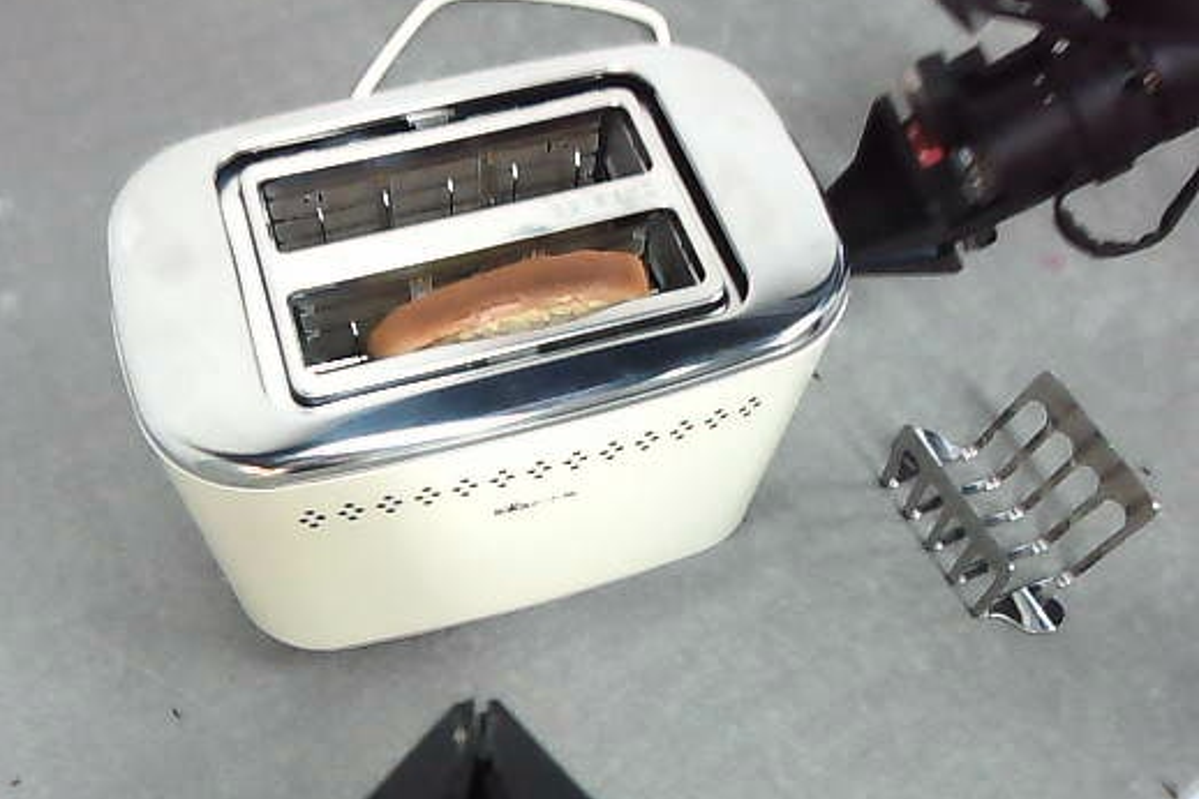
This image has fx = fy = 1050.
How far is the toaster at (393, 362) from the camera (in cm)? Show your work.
True size ≈ 23.8 cm
Endpoints: (142, 425), (841, 251)
Size in pixels = √((841 - 142)² + (425 - 251)²) = 720 px
Depth = focal length · true size / size in pixels = 1050 · 23.8 / 720 = 34.7 cm
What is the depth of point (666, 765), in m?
0.459
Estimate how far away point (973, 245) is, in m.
0.572
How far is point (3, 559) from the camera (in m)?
0.507
